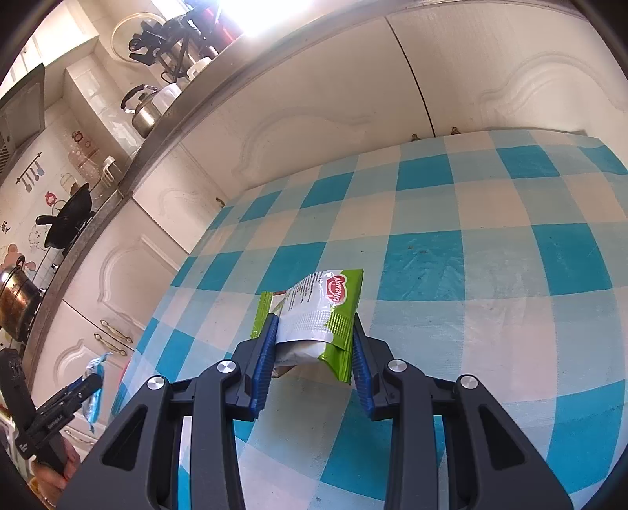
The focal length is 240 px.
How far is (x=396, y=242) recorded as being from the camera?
0.171 meters

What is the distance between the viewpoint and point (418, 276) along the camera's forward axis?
0.143m

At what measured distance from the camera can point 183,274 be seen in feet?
1.059

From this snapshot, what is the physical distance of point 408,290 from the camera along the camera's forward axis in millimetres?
140

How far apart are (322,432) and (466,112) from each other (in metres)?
0.325

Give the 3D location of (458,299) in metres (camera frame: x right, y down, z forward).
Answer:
(0.081, 0.022, 0.119)

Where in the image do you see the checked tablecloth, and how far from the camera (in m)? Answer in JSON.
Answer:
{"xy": [471, 274], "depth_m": 0.124}

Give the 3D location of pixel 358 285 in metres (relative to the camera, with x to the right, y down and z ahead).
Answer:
(0.021, 0.012, 0.115)

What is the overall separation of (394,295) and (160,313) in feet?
1.012

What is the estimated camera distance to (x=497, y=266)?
117 millimetres

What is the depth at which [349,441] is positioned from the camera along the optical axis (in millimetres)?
96

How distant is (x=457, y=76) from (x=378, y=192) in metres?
0.169

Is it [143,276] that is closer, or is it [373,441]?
[373,441]

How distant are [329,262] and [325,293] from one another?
3.23 inches

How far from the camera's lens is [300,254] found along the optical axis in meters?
0.215

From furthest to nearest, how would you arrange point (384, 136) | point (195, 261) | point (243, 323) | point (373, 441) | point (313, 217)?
point (195, 261) → point (384, 136) → point (313, 217) → point (243, 323) → point (373, 441)

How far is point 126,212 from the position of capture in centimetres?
60.1

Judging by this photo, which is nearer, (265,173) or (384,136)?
(384,136)
